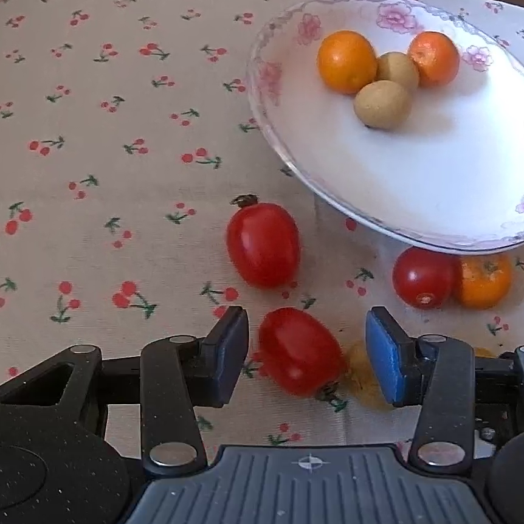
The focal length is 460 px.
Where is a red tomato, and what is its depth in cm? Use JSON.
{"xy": [262, 233], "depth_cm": 17.8}
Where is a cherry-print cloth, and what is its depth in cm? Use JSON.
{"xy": [49, 183], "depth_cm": 19.1}
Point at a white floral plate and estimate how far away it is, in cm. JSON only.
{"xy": [475, 175], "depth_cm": 24.3}
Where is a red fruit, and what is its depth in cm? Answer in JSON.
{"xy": [424, 276], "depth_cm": 18.9}
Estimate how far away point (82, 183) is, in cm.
19.5
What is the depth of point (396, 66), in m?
0.243
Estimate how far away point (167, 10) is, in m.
0.272
